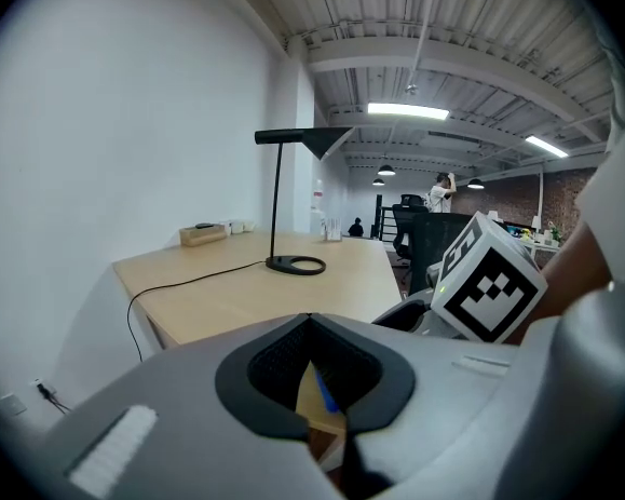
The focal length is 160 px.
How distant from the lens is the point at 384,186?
14.730 feet

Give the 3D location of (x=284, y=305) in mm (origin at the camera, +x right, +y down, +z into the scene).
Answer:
(-63, 126, 361)

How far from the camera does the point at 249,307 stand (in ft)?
1.124

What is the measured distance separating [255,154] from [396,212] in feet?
5.913

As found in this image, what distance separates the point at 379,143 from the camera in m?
3.994

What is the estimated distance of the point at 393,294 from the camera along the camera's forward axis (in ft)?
1.347

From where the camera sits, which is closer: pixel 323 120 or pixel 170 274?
pixel 170 274

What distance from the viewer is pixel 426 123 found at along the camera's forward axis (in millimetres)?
2399

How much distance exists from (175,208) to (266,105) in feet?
4.179

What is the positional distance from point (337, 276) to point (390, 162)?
511.7cm

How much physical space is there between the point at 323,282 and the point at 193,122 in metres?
1.088

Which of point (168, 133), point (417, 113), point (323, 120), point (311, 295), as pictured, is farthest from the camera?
point (323, 120)

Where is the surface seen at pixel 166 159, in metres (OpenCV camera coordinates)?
(-0.731, -0.444, 0.568)

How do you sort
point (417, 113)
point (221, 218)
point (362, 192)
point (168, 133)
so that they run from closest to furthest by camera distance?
point (168, 133), point (221, 218), point (417, 113), point (362, 192)

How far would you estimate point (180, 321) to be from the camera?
0.261 m

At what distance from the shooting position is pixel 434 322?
12.2cm

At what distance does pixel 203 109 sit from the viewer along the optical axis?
0.653 m

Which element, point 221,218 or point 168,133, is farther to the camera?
point 221,218

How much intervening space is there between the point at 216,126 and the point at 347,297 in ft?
3.977

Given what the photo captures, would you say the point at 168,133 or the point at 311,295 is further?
the point at 168,133

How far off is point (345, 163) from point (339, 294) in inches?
196.27

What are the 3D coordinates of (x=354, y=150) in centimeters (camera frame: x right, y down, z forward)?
(126.5, -289.4, 421.5)

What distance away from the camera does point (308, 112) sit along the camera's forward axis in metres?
1.466
